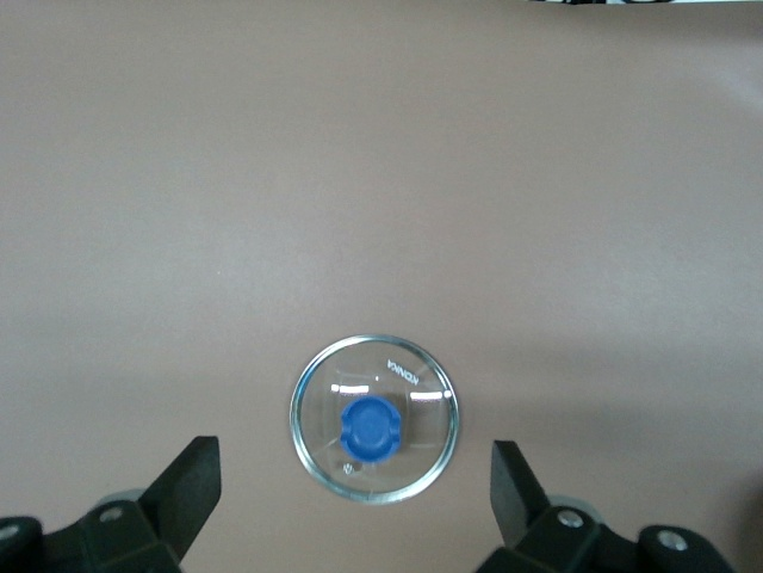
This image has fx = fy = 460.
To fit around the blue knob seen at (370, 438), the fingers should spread 5.3 centimeters.
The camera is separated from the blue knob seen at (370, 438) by 42.6 centimeters.
